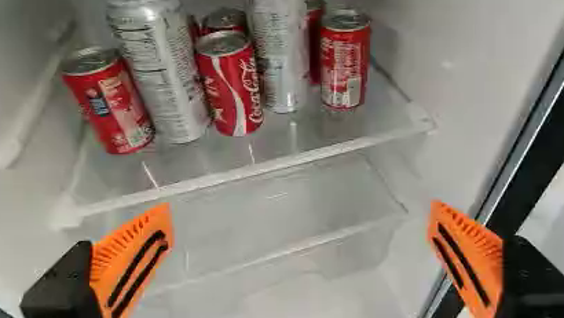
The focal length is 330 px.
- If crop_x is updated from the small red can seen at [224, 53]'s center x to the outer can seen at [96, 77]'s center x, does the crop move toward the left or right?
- left
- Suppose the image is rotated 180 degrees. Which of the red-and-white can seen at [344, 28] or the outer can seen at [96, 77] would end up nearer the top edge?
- the outer can
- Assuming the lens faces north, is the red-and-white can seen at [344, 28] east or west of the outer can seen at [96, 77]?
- east
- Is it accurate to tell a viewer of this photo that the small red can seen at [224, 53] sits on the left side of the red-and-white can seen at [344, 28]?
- yes
